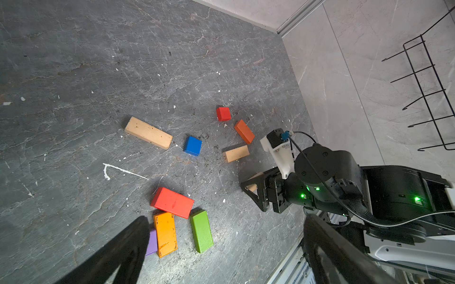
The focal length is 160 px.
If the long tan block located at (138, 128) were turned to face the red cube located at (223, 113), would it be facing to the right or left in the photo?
right
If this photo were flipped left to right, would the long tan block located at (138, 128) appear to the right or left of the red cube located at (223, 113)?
right
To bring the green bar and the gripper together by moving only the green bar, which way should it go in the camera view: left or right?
right
